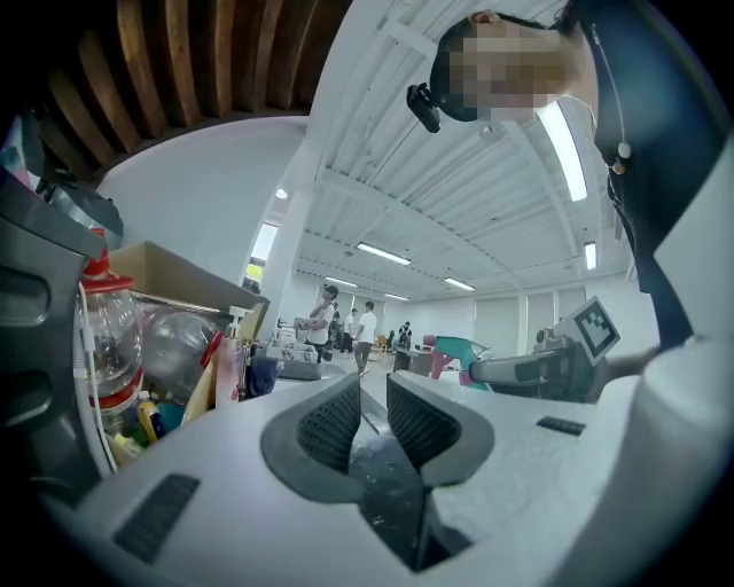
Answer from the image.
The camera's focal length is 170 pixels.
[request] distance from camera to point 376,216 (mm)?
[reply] Along the camera's viewing axis, point 376,216 is 2608 millimetres out.
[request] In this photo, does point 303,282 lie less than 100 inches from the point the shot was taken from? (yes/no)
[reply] no
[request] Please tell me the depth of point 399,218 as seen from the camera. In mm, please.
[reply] In camera coordinates, point 399,218 has a depth of 2442 millimetres.
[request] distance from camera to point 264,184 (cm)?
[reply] Along the camera's viewing axis, point 264,184 is 101.0 centimetres out.
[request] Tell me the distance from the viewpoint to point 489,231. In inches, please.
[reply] The estimated depth of point 489,231 from the camera is 95.0 inches.
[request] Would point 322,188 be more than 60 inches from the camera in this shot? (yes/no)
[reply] yes
